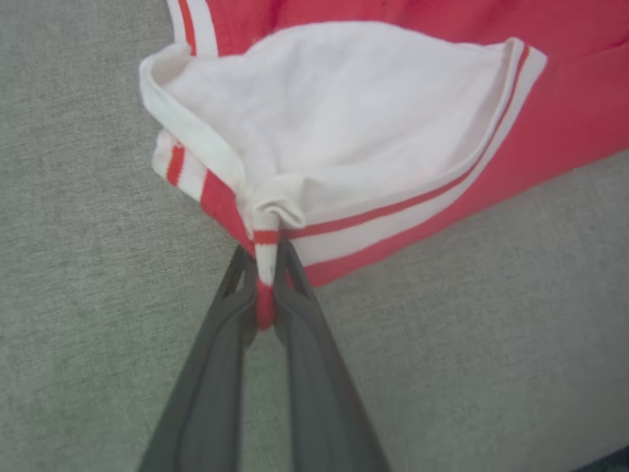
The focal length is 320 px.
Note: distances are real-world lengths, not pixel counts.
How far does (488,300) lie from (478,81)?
0.290 feet

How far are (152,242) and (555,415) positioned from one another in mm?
173

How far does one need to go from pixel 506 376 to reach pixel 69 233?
0.181 metres

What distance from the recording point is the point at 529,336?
137 mm

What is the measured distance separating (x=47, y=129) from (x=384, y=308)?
0.159 meters

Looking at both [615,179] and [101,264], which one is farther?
[615,179]

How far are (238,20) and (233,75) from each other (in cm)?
3.8

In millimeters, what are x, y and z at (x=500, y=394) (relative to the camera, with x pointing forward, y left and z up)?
(132, -72, -62)

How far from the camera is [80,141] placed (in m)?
0.123

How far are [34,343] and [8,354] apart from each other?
0.42 inches

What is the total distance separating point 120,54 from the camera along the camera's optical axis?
0.133 m

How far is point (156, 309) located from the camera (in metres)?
0.117

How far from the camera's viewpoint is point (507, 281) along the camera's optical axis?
13.8 centimetres

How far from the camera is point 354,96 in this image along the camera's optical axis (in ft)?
0.407

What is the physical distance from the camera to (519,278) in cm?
13.9

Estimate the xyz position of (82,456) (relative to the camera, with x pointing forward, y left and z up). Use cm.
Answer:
(10.7, 8.3, -8.1)

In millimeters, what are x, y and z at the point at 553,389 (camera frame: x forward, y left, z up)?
(136, -95, -61)

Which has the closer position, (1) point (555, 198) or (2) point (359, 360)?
(2) point (359, 360)

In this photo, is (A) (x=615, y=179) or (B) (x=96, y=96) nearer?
(B) (x=96, y=96)

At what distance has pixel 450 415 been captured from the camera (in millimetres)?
129

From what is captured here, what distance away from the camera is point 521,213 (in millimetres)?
142
